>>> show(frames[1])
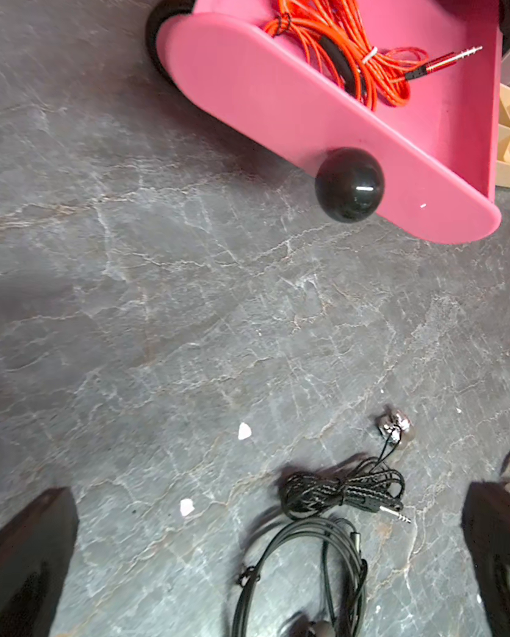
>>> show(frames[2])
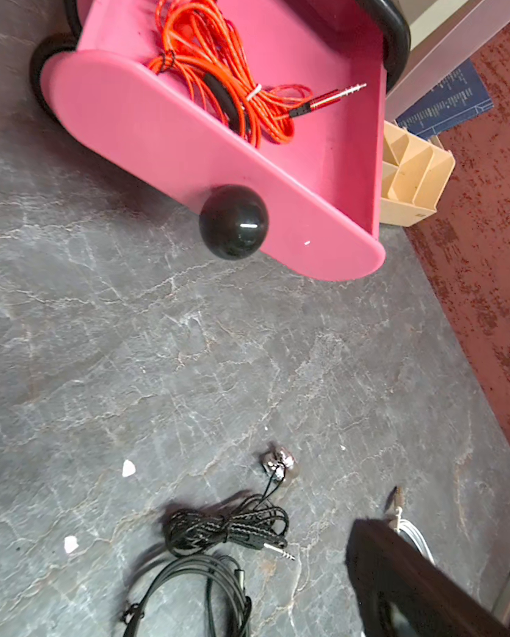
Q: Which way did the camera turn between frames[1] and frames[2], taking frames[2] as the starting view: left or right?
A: left
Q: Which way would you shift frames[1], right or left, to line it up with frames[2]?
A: left
